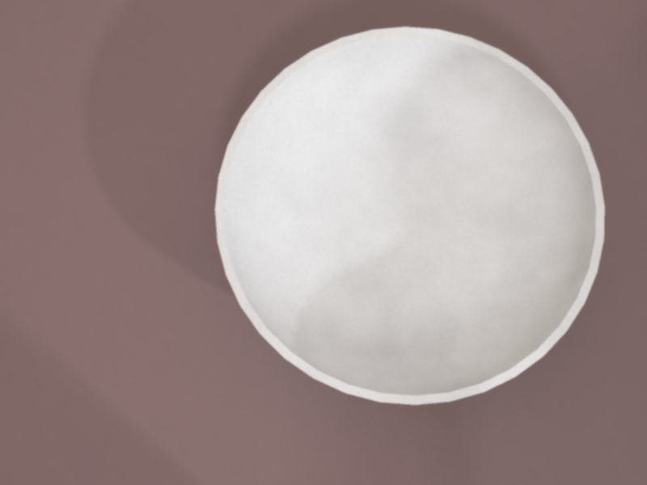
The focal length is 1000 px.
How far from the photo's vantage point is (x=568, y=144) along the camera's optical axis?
1.196 feet

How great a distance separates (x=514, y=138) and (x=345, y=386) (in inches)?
4.63

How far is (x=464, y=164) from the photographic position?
389 mm

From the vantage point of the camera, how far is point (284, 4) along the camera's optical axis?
1.337 ft

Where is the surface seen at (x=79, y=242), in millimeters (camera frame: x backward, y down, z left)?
(-386, 0, 94)

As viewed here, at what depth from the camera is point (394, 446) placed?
37.0cm

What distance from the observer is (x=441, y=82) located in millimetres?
383

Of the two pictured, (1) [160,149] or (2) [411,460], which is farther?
(1) [160,149]

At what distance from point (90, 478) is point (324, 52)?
0.178 meters

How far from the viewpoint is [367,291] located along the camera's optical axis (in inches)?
14.88

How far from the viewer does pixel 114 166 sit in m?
0.393

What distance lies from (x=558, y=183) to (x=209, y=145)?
13.6cm

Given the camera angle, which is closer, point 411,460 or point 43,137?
point 411,460

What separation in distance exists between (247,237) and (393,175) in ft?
0.210

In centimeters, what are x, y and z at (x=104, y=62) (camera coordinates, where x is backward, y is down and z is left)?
(-40.2, -7.3, 8.8)

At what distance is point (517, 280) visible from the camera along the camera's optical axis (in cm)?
37.4

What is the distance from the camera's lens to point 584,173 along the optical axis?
0.360 meters

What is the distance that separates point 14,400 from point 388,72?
18.8 centimetres

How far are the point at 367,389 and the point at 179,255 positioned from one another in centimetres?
9.5

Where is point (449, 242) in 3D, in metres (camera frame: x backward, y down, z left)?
(-0.382, 0.000, -0.048)
